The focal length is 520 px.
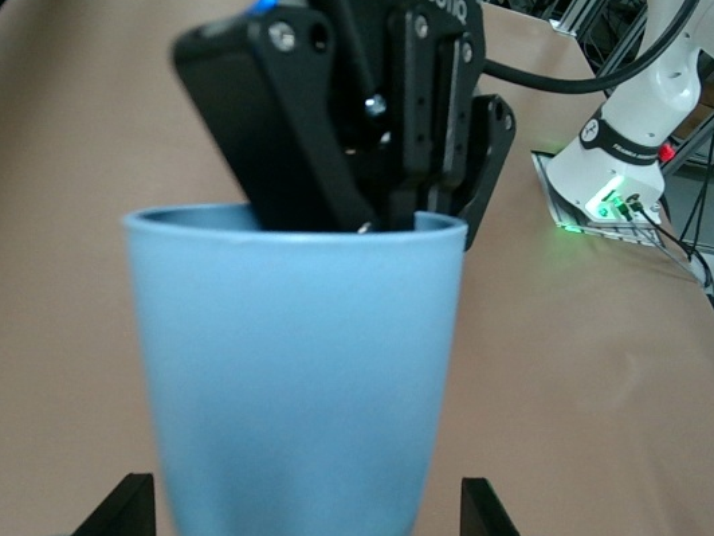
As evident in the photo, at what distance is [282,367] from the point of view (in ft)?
0.355

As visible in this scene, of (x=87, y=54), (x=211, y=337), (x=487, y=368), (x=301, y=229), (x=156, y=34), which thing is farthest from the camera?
(x=156, y=34)

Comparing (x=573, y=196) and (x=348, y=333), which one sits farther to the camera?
(x=573, y=196)

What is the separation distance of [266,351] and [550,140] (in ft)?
3.536

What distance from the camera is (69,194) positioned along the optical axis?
640 mm

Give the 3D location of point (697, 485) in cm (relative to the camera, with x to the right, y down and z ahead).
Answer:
(42.8, 27.4, 65.0)

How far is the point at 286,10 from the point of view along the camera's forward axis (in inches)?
4.42

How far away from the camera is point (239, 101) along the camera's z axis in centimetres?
11.7

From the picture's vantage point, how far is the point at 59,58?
787 millimetres

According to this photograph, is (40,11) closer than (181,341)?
No

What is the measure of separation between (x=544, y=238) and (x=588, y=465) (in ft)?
1.235

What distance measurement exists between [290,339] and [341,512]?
4.7 centimetres

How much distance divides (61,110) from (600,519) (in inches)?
34.19

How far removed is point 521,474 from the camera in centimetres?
58.8

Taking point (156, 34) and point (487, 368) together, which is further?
point (156, 34)

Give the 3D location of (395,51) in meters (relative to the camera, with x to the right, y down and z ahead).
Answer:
(0.010, -0.057, 0.140)

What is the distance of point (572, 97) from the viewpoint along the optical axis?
121.2 centimetres

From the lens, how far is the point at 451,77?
0.501 feet

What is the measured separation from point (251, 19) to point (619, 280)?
87.6cm

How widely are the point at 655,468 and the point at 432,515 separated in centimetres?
31.9

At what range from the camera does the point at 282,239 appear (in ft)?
0.333

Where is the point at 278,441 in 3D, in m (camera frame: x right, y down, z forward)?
(-0.017, 0.038, 0.113)

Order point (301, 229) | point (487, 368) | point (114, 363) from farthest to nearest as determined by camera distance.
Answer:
point (487, 368)
point (114, 363)
point (301, 229)
